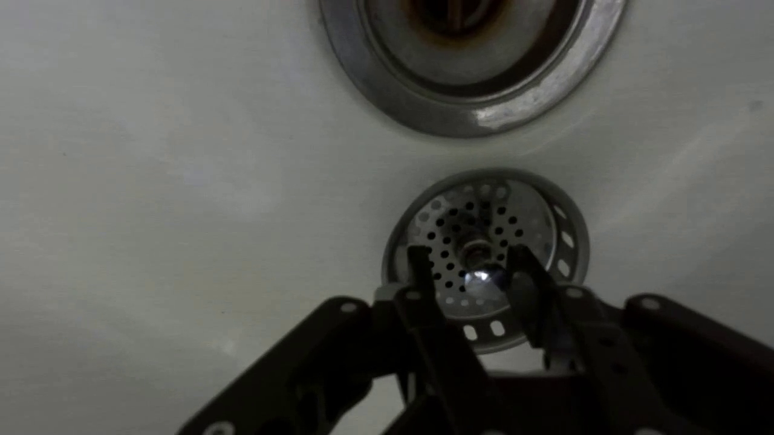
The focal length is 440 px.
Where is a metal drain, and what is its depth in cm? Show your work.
Pixel: (416, 103)
Endpoints: (343, 69), (593, 69)
Size in pixels = 593 - 343 = 250 px
Physical size ≈ 9.8 cm
Depth = focal length * physical size / size in pixels = 440 * 9.8 / 250 = 17.2 cm
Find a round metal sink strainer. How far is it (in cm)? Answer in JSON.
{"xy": [447, 239], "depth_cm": 19.1}
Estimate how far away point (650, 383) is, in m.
0.084
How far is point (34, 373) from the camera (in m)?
0.225
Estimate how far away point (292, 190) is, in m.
0.194
